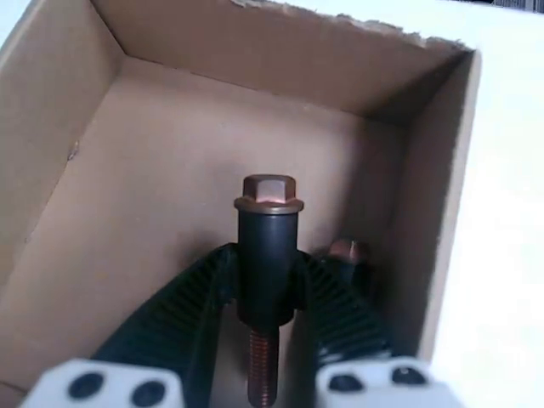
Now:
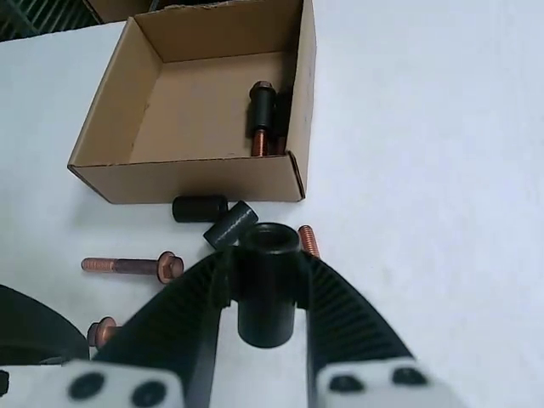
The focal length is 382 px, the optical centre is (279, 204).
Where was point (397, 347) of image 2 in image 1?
on the gripper
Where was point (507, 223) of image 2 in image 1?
out of view
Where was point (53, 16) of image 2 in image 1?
out of view
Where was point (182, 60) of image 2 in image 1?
[164, 63]
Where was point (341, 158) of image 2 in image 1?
out of view
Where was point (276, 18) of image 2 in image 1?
[382, 68]
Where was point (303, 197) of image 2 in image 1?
out of view
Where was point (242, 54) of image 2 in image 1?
[283, 94]
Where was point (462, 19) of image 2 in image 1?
out of view
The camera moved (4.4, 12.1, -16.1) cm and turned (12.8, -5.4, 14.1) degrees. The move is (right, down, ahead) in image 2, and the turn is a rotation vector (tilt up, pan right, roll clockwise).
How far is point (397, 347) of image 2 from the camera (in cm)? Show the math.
Match in image 1: it moves with the camera, so can't triangulate
Depth by eye: about 8.8 cm
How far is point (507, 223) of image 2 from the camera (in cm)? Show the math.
Match in image 1: out of view, so can't triangulate
Depth by eye: about 22.4 cm
